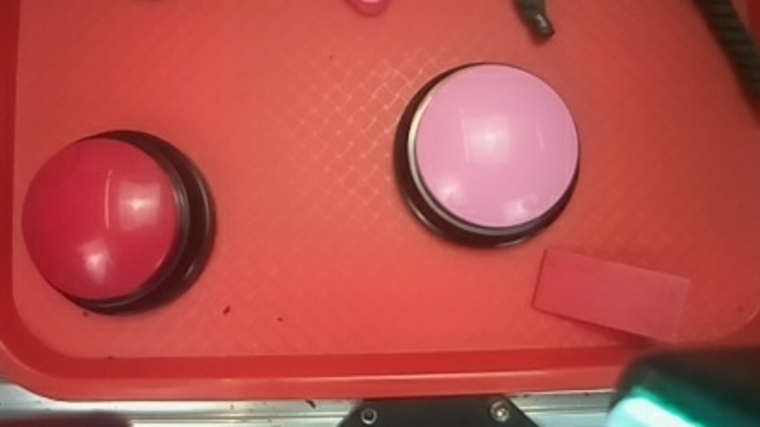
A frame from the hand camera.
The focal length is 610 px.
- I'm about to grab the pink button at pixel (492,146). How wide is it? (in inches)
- Approx. 2.9 inches
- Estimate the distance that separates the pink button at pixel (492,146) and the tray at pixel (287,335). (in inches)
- Approx. 5.1 inches
